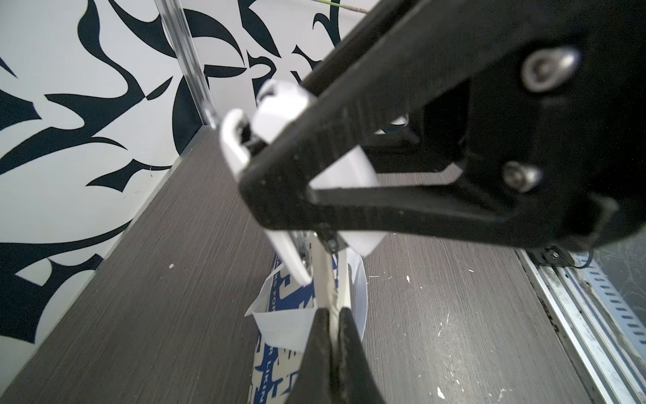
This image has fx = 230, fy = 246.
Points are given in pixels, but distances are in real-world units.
- Kindly provide the distance between the spot at pixel (512, 366) and the spot at pixel (195, 340).
- 0.426m.
- Quick one: depth of the spot at pixel (506, 294)?
- 0.364m.
- Who is nearer to the camera, the spot at pixel (205, 288) or the spot at pixel (195, 340)?
- The spot at pixel (195, 340).
